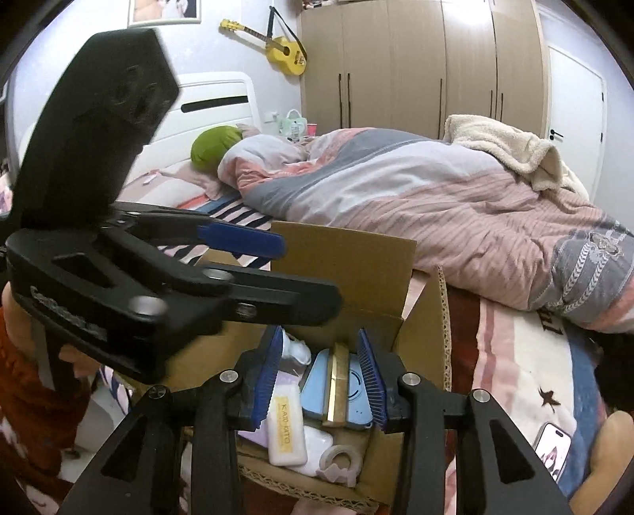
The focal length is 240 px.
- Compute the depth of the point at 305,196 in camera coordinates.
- 52.8 centimetres
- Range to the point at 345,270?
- 21.0 centimetres
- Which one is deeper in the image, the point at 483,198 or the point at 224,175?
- The point at 224,175
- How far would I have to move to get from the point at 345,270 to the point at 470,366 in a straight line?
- 22.7 centimetres
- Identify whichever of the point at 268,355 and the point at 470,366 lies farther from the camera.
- The point at 470,366
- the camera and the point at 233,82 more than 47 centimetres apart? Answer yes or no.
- Yes
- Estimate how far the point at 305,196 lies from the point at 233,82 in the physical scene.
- 130.8 centimetres
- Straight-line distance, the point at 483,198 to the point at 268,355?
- 57.1 centimetres
